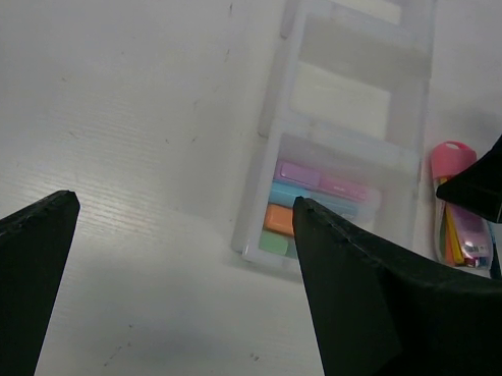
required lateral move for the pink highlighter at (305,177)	right
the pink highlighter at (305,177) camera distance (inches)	15.5
